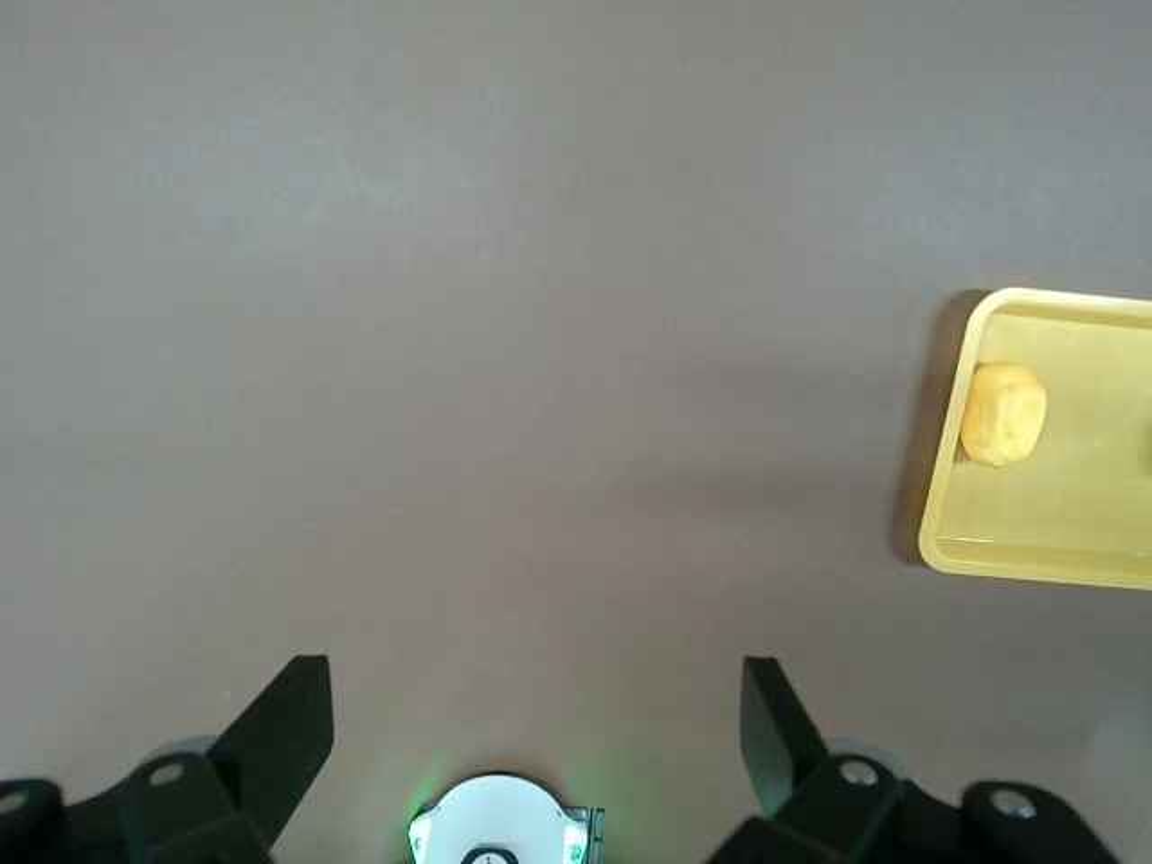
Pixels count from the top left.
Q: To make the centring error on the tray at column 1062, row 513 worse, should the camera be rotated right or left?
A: Left
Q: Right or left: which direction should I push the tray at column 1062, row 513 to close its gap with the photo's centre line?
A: Left
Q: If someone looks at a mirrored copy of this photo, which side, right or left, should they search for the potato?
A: Left
